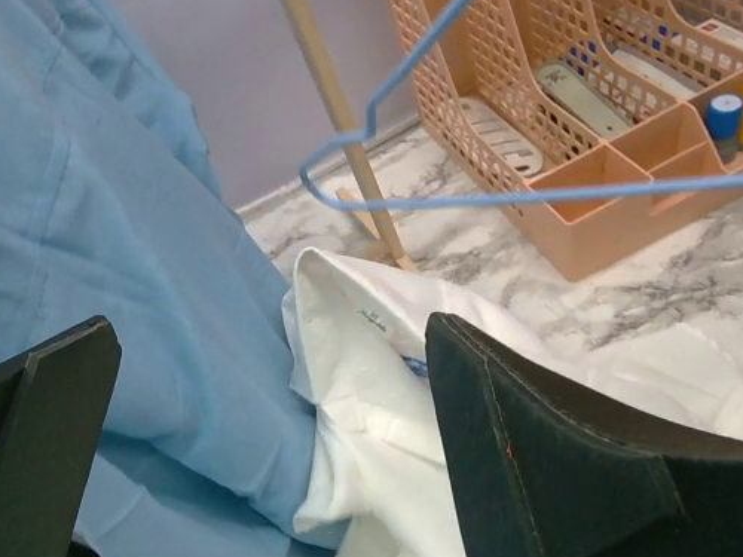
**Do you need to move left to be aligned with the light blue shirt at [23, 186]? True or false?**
true

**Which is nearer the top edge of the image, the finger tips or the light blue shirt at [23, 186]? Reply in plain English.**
The light blue shirt at [23, 186] is nearer the top of the image than the finger tips.

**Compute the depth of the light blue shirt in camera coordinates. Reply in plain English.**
The light blue shirt is at a depth of 275 mm.

